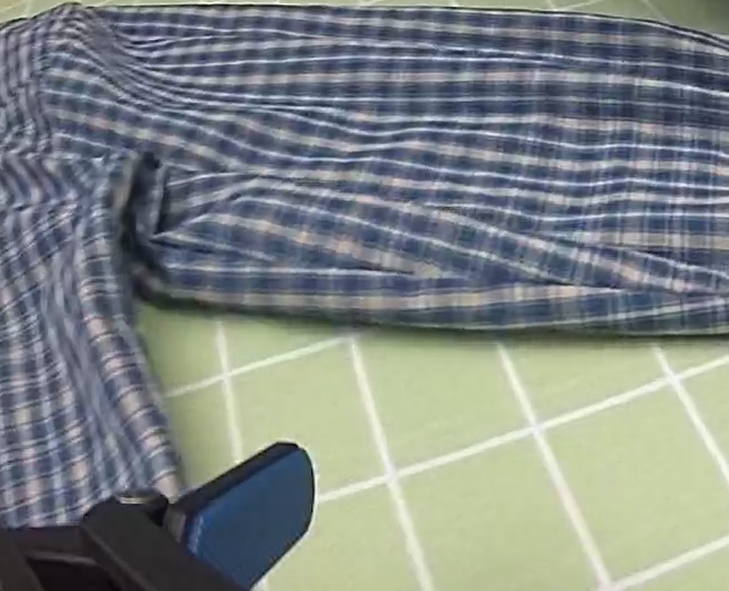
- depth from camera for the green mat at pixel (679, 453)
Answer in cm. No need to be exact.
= 18
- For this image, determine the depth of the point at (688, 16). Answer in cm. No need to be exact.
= 30
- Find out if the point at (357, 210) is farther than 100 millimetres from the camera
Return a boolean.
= true
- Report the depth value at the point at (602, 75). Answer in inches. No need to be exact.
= 10
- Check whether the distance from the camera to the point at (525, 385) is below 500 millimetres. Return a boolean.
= true
